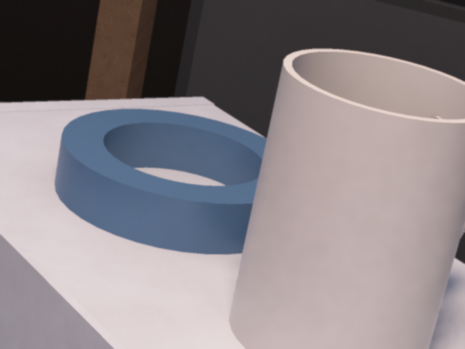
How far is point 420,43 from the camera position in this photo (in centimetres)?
81.3

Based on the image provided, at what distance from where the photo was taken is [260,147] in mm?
582

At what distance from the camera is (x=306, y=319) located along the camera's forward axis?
423mm

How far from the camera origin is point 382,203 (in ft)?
1.326

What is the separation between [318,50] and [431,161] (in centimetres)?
7.6

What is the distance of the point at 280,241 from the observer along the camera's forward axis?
424mm

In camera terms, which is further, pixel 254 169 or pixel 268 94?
pixel 268 94

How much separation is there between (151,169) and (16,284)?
12.8 cm

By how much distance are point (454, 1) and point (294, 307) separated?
3.005 m

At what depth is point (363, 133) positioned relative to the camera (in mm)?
397

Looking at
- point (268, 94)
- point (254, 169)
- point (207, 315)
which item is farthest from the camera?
point (268, 94)

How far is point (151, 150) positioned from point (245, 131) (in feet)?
0.159

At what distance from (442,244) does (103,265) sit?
142mm

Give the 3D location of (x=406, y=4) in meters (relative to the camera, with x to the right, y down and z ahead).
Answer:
(0.117, -0.114, 0.809)

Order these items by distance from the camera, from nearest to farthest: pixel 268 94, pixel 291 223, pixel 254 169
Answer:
pixel 291 223
pixel 254 169
pixel 268 94

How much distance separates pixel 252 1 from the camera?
83.7cm

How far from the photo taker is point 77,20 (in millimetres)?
3432

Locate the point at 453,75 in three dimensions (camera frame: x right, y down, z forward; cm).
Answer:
(15.0, -6.7, 81.4)

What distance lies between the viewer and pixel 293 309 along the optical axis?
42.5cm

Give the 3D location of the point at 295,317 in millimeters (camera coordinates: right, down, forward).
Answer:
(22, 51, 425)

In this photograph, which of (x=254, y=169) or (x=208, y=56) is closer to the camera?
(x=254, y=169)

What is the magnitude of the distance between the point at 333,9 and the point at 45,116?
265 mm

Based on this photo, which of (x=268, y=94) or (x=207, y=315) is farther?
(x=268, y=94)
